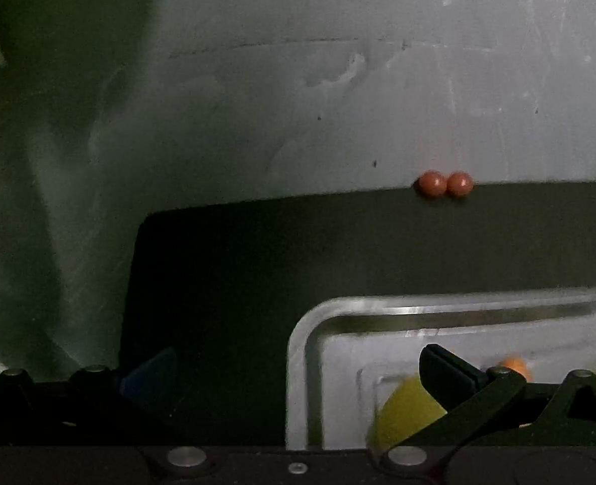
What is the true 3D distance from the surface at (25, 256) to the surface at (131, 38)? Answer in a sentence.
The distance from the surface at (25, 256) to the surface at (131, 38) is 23.2 cm.
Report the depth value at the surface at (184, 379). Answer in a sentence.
The surface at (184, 379) lies at roughly 20.5 cm from the camera.
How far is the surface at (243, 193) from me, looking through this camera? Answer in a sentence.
Seen from the camera, the surface at (243, 193) lies at a depth of 29.4 cm.
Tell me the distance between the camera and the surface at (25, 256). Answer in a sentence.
Seen from the camera, the surface at (25, 256) lies at a depth of 29.0 cm.
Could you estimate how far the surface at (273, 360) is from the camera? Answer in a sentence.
Seen from the camera, the surface at (273, 360) lies at a depth of 21.3 cm.
